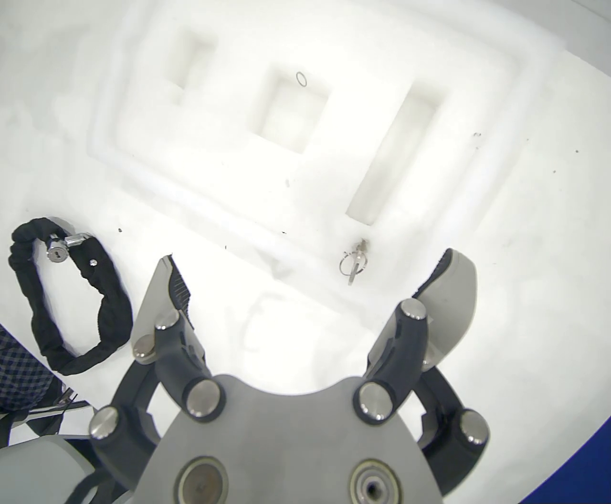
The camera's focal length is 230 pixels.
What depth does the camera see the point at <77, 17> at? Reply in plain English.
Seen from the camera, the point at <77, 17> lies at a depth of 223 millimetres.

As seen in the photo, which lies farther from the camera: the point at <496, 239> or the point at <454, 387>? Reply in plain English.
Measured from the camera, the farther of the point at <496, 239> and the point at <454, 387> is the point at <454, 387>.

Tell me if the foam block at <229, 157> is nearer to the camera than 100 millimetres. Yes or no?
no

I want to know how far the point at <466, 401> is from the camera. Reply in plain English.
Along the camera's viewing axis, the point at <466, 401> is 201 millimetres out.

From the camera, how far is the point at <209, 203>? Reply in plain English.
From where the picture was taken, the point at <209, 203> is about 190 millimetres away.

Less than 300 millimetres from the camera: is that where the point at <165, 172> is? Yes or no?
yes

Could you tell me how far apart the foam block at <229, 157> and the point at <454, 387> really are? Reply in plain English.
The real-world distance between the foam block at <229, 157> and the point at <454, 387> is approximately 287 millimetres.

